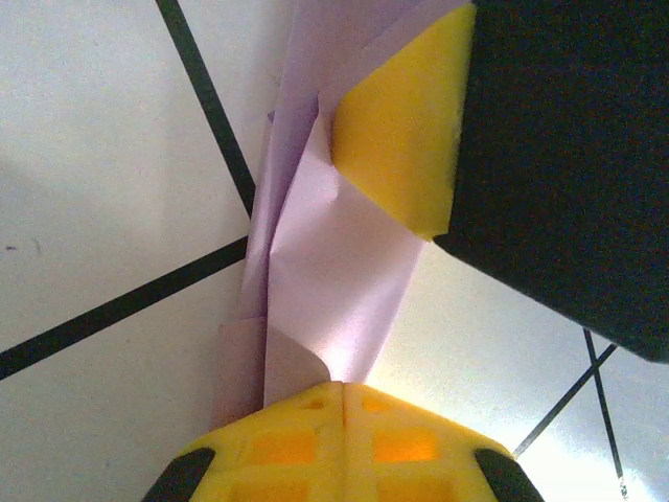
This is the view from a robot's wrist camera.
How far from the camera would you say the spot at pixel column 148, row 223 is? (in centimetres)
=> Approx. 7.6cm.
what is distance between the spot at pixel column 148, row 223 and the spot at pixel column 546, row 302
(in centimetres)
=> Approx. 6.8cm.
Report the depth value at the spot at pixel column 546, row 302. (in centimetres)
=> Approx. 5.9cm.
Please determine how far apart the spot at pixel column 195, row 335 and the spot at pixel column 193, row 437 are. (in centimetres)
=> Approx. 2.1cm.
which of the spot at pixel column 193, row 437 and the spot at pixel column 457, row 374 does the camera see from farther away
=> The spot at pixel column 457, row 374.
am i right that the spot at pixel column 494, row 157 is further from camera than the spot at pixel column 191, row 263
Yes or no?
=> No.
